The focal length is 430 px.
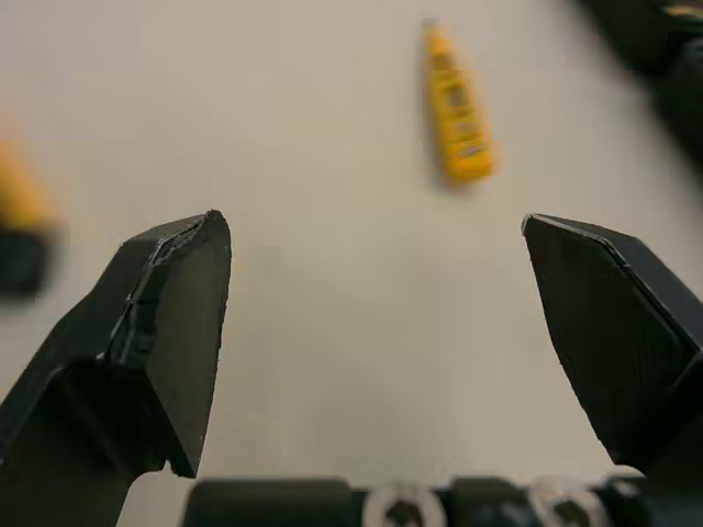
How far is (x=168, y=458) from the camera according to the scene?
0.06m

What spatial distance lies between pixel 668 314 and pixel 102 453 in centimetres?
7.9

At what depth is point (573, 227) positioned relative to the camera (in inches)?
3.10

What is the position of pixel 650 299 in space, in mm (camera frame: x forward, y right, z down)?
(61, 43, 5)

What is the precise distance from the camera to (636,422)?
0.06 meters

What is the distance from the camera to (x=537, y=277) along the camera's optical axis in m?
0.09

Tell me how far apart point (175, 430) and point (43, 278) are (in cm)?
12.1

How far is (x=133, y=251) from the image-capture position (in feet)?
0.22

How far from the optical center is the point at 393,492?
54 millimetres

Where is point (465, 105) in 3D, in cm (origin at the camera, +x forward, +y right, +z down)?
(20.2, 5.3, -7.5)

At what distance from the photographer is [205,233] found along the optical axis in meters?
0.08

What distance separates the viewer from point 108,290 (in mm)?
61

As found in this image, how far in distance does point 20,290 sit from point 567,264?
0.16 m

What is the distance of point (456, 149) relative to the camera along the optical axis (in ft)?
0.60

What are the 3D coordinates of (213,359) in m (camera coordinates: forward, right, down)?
(0.081, -0.026, 0.018)

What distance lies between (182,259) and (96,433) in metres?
0.03

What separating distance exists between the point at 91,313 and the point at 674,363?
0.256 ft
